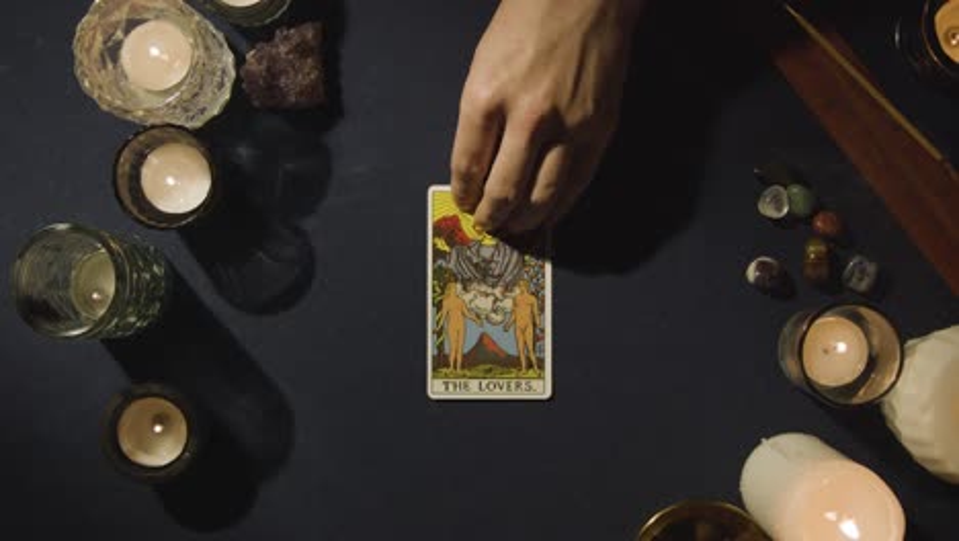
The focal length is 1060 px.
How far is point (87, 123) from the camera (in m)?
0.599
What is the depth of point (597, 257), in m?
0.602
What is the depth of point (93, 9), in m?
0.579
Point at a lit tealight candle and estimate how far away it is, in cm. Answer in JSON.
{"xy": [152, 431], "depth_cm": 58.3}
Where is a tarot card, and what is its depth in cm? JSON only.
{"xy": [484, 310], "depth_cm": 59.8}
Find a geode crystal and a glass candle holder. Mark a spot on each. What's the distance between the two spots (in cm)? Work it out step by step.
Geode crystal: pixel (287, 68), depth: about 58.7 cm
Glass candle holder: pixel (89, 283), depth: about 57.7 cm
Difference across the image: about 15.9 cm
Depth difference = 58.7 - 57.7 = 1.0 cm
Total distance = sqrt(difference across the image^2 + depth difference^2) = sqrt(15.9^2 + 1.0^2) = 15.9 cm
